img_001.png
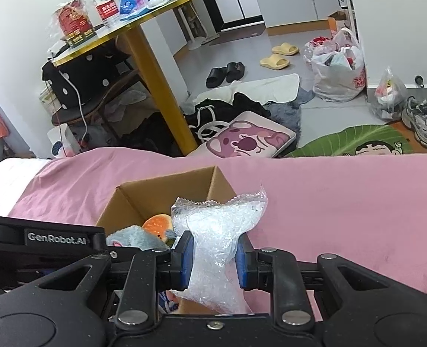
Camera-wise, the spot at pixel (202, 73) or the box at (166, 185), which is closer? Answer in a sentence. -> It looks like the box at (166, 185) is nearer.
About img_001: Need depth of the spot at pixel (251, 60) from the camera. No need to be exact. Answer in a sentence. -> I'd estimate 197cm.
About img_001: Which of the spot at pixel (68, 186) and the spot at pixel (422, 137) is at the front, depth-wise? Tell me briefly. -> Should be the spot at pixel (68, 186).
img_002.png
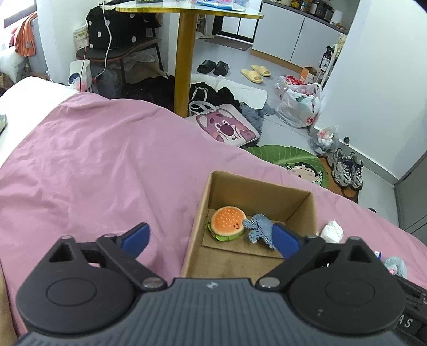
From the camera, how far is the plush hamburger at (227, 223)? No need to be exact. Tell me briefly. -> About 28cm from the camera.
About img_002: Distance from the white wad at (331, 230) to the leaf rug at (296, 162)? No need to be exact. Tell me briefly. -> Around 83cm.
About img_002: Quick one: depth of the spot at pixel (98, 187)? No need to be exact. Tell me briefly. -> Somewhere near 32cm.
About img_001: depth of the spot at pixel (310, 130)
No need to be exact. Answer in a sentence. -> I'd estimate 116cm.
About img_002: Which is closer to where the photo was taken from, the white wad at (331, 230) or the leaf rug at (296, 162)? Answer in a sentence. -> The white wad is closer.
